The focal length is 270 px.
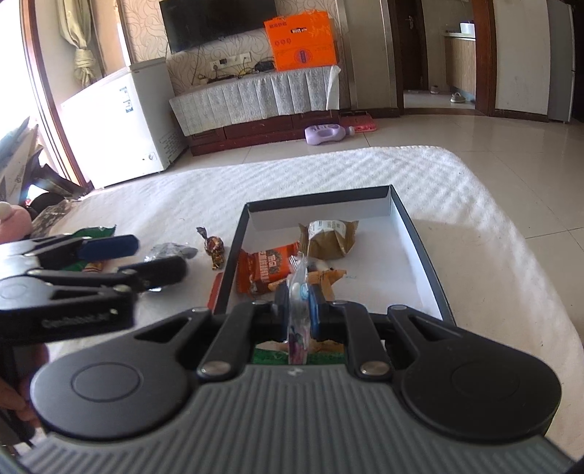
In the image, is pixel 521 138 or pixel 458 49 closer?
pixel 521 138

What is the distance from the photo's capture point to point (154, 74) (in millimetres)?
1638

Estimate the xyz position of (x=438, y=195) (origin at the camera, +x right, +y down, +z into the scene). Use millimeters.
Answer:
(193, -40, 333)

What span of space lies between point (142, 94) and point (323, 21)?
1.324m

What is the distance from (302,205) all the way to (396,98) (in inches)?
84.89

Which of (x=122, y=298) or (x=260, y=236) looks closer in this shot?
(x=122, y=298)

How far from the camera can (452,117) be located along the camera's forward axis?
199.9 cm

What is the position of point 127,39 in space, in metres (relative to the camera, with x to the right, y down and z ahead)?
(-1.570, -1.704, 1.668)

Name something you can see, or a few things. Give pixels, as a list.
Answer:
- clear packet (298, 292)

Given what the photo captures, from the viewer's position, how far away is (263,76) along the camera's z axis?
63.66 inches

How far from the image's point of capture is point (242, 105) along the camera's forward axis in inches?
68.75

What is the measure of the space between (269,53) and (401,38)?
2001mm

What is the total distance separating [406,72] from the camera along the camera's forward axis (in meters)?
2.914

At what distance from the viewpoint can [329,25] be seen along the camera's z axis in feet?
4.359

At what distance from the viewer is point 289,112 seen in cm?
176.9

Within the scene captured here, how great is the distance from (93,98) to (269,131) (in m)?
1.428

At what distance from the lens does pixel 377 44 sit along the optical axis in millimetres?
1729

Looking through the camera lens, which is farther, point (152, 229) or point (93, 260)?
point (152, 229)
